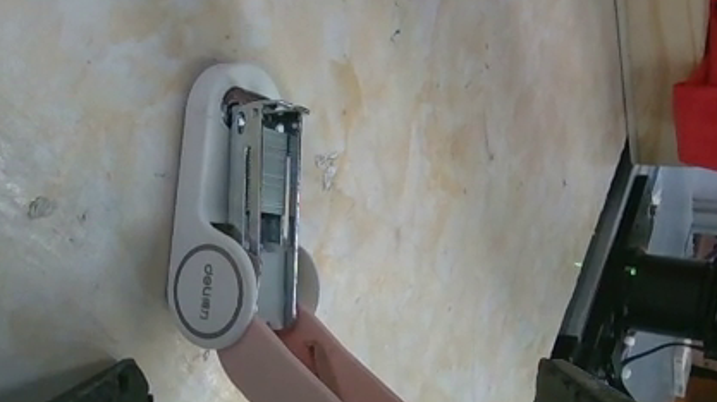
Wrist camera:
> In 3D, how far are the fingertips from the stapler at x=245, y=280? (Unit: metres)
0.030 metres.
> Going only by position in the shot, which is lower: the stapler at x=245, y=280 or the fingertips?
The fingertips.
